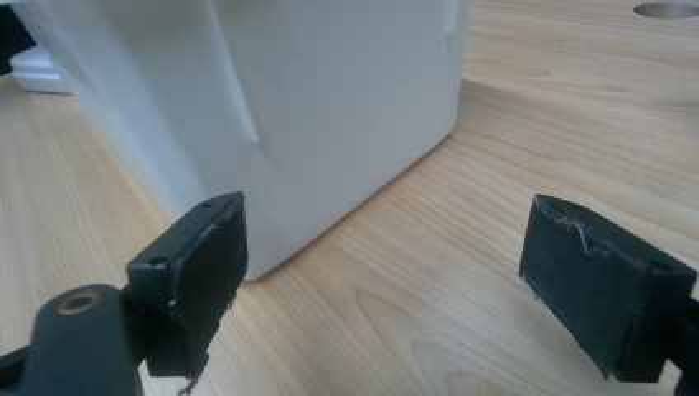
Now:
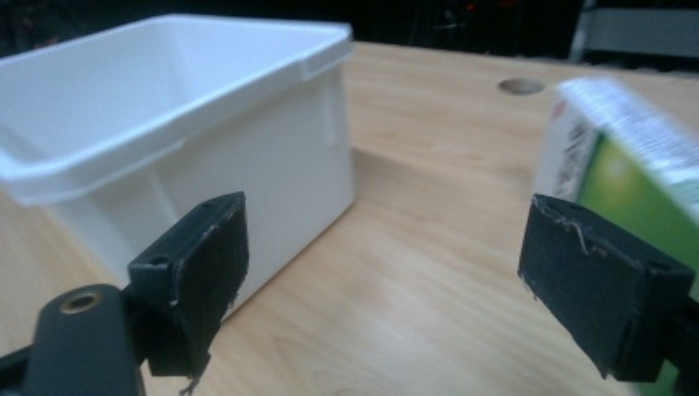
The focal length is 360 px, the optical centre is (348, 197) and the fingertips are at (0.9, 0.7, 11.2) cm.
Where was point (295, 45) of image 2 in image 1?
out of view
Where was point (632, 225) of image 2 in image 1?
out of view
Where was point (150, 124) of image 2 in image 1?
out of view
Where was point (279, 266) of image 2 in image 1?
[359, 200]
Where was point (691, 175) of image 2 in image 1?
out of view
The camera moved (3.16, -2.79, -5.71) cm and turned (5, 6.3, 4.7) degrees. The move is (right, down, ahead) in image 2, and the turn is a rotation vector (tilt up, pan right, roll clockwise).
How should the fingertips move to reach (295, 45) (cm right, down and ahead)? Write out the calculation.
Same point in image 1: out of view, so can't triangulate
Depth by eye ≈ 24.4 cm
Right of the camera = (x - centre x) × depth / focal length = (295 - 348) × 24.4 / 360 = -3.6 cm
Down from the camera = (y - centre y) × depth / focal length = (45 - 197) × 24.4 / 360 = -10.3 cm
From the fingertips = (right, down, depth) - fingertips = (-3.6, -10.3, 24.4) - (0.9, 0.7, 11.2) = (-4.5, -11.0, 13.2) cm
If I closed now, would that point be between the fingertips? no
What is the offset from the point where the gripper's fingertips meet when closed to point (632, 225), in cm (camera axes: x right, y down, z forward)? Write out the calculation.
Same point in image 1: out of view, so can't triangulate
Depth by eye ≈ 14.5 cm
Right of the camera ≈ 11.6 cm
Down from the camera ≈ 1.1 cm
From the fingertips = (right, down, depth) - fingertips = (11.6, 1.1, 14.5) - (0.9, 0.7, 11.2) = (10.7, 0.4, 3.3) cm
If I closed now, would that point be between the fingertips? no
